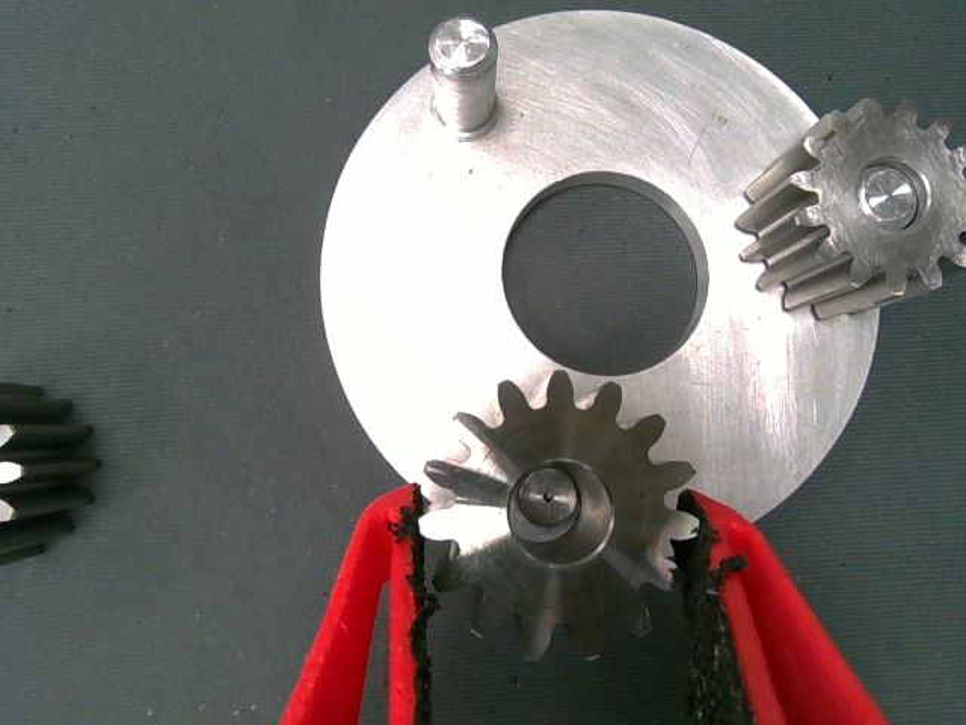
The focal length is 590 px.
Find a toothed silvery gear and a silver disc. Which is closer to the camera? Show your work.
Toothed silvery gear: pixel (554, 517), depth ~ 8.7 cm
Silver disc: pixel (642, 104), depth ~ 14.4 cm
Depths: 8.7 < 14.4
Closer to the camera: toothed silvery gear
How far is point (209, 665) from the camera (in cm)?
13.2
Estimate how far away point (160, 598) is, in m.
0.134
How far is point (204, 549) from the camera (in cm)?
13.5
